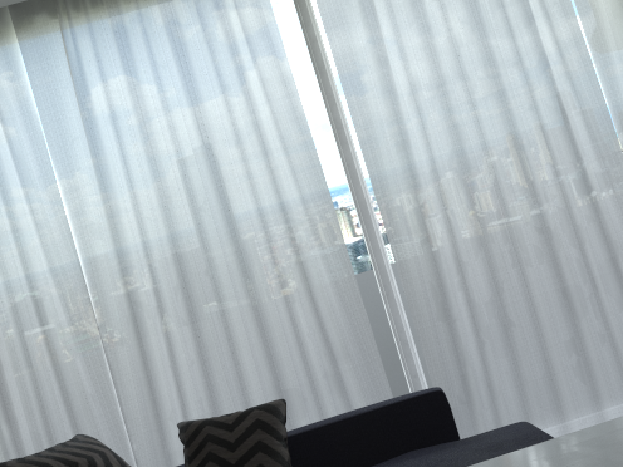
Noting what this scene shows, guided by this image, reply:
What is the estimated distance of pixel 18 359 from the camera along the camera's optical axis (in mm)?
4921

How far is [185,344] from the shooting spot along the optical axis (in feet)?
16.1

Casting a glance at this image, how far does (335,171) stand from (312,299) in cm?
60

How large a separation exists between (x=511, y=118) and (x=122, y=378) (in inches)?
79.2

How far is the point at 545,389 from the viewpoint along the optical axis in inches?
187

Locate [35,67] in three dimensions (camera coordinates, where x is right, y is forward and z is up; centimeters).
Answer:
(-119, 498, 73)

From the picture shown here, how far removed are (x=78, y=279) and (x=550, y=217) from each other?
206 cm

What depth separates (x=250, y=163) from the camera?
4909 mm

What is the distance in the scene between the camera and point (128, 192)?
4919 mm

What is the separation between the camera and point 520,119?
487 cm

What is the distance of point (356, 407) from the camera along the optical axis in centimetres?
480

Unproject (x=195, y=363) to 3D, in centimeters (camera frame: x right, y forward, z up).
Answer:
(-49, 487, -56)

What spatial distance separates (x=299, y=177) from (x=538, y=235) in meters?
1.08

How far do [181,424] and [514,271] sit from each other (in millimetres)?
1572

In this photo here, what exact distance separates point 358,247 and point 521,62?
1.10 meters

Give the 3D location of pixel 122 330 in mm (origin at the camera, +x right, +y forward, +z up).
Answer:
(-804, 4913, -416)

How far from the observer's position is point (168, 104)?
494 centimetres

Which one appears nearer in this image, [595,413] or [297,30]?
[595,413]

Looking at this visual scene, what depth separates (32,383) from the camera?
16.0 feet
